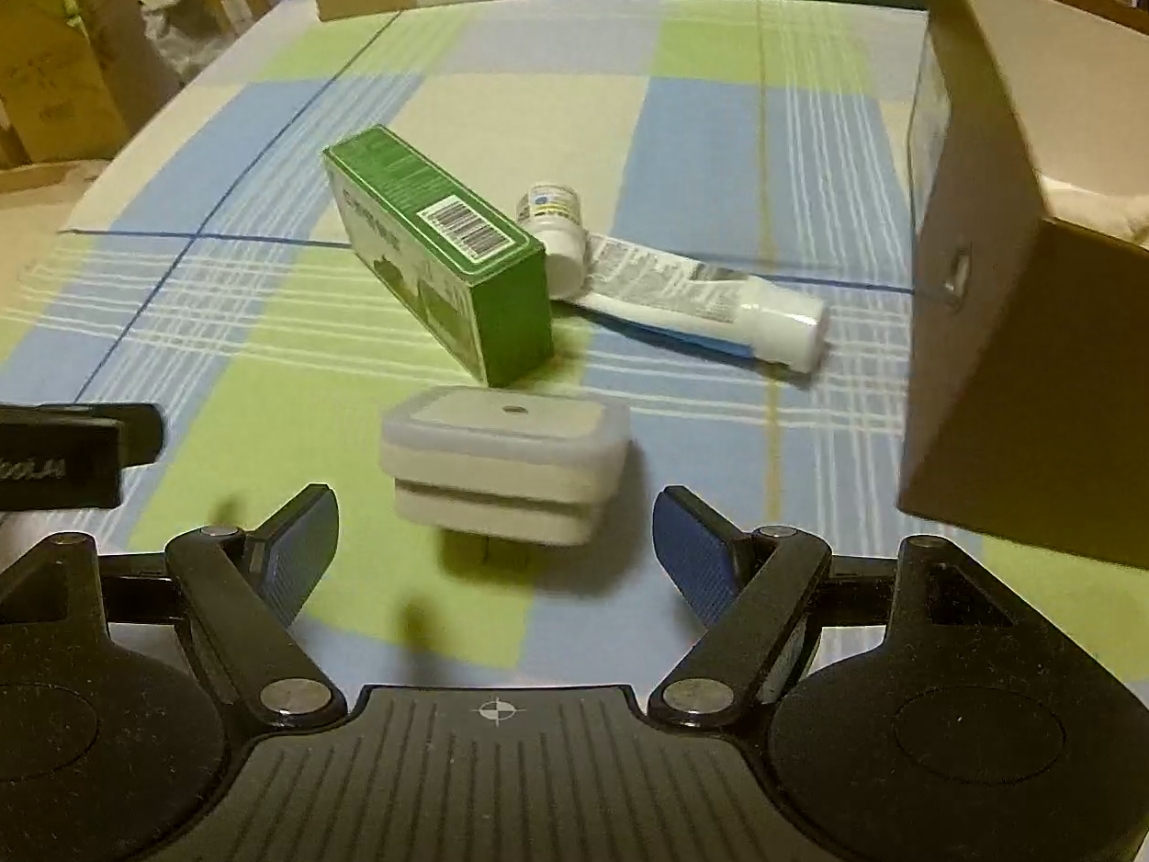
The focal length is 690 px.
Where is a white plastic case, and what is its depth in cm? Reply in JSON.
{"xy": [505, 463], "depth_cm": 16.9}
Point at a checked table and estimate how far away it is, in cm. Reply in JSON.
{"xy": [701, 130], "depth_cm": 35.6}
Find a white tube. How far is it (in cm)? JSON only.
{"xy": [701, 300], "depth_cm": 24.5}
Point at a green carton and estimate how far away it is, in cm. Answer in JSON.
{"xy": [441, 252], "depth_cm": 22.5}
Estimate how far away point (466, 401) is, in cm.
19.9
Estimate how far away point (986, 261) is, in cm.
14.8
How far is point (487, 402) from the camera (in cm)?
20.0
